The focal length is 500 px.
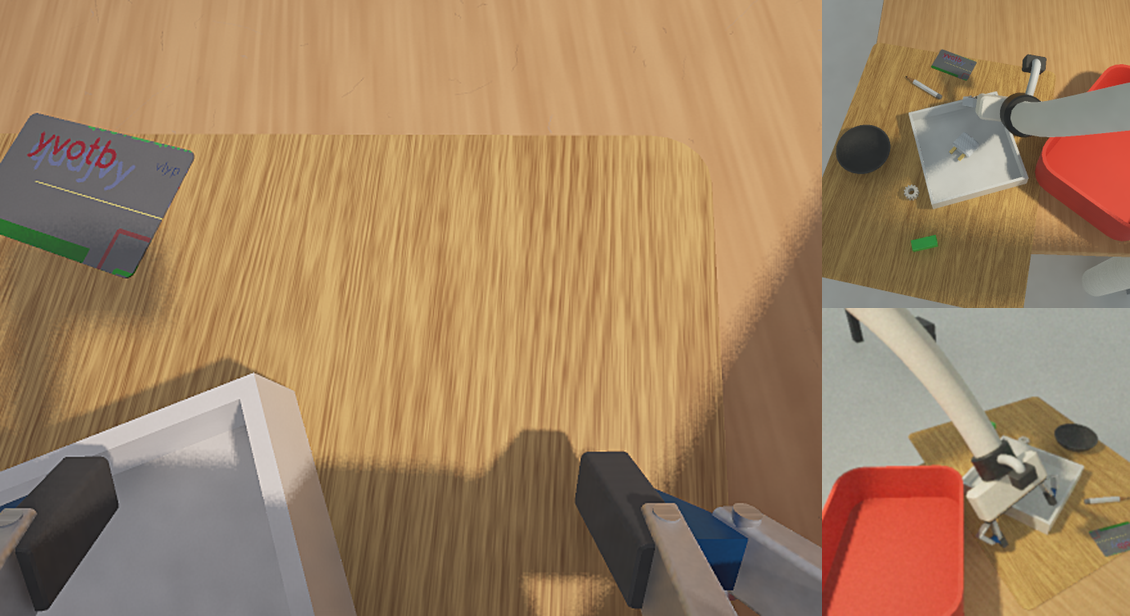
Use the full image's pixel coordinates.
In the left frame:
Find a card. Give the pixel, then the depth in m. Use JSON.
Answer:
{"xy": [82, 193], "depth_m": 0.184}

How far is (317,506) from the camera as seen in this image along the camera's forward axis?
0.131 meters

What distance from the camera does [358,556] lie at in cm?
13.3

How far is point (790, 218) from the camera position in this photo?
0.150 metres

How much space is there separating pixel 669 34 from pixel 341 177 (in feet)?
0.395

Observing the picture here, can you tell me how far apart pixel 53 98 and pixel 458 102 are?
17.5 centimetres

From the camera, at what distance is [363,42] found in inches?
7.55

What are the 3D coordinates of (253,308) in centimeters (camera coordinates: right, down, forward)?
(-5.2, 0.0, 16.0)

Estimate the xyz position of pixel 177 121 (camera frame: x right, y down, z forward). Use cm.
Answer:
(-9.3, -7.4, 19.2)

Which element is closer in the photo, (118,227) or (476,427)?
(476,427)

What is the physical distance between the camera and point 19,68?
215 mm

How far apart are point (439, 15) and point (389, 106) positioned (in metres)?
0.044

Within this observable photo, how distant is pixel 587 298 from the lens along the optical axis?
5.82 inches

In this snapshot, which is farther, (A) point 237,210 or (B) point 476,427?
(A) point 237,210

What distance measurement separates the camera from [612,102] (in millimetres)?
169

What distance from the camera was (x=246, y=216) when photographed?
0.563 ft

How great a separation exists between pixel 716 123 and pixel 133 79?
21.9 centimetres
